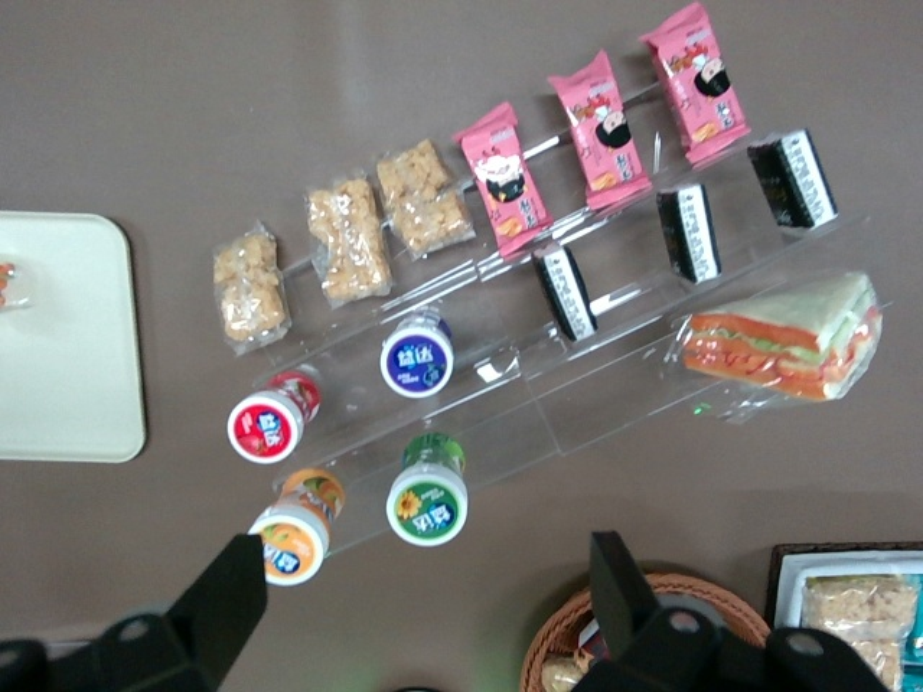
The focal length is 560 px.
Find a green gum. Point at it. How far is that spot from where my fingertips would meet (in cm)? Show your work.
Where the fingertips would meet: pixel (432, 537), depth ≈ 15.5 cm
Green gum: pixel (427, 498), depth ≈ 37.4 cm
Ahead = object depth - fingertip depth = 37.4 - 15.5 = 21.9 cm
Right of the fingertips ≈ -1.7 cm
Down from the fingertips ≈ 4.9 cm
Total distance = √(ahead² + right² + down²) = √(21.9² + (-1.7)² + 4.9²) = 22.5 cm
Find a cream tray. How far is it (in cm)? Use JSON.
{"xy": [65, 346], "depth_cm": 58.6}
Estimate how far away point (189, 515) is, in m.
0.628
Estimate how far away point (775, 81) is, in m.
0.535
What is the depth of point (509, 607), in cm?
65.5
